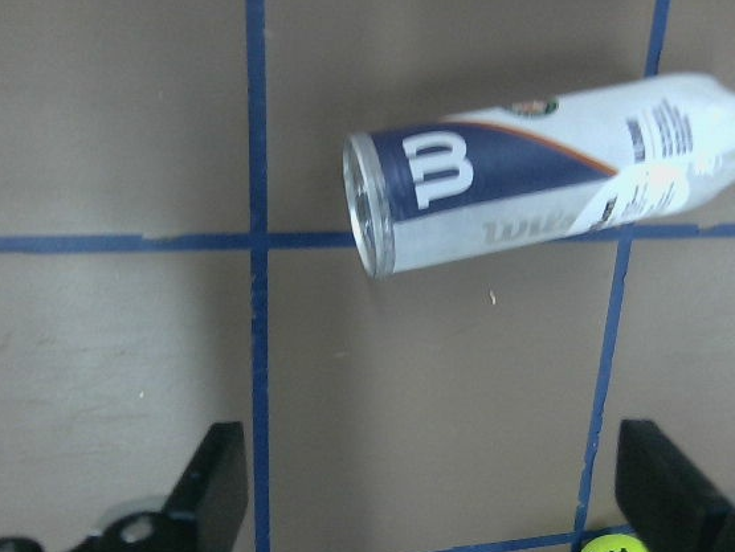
I'd like the distance from the camera to point [547, 73]. Use centimeters. 37.1
Which lies at the greater depth: point [355, 33] or point [584, 432]? point [584, 432]
Find the distance between point [501, 150] and the camera. Use centimeters. 30.7
Estimate the camera's range to point [656, 303]. Use centimeters. 43.0
